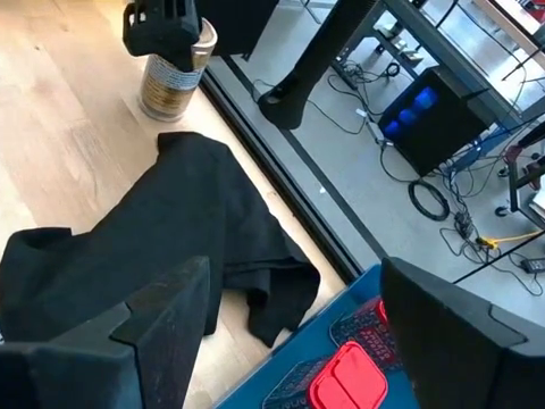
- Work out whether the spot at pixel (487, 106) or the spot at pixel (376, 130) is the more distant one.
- The spot at pixel (376, 130) is further.
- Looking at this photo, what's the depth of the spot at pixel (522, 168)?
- Maybe 286cm.
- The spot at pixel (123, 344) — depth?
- Approximately 6cm.
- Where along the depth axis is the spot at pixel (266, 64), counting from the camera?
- It's 226cm away.
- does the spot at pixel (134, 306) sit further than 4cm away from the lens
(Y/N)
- Y
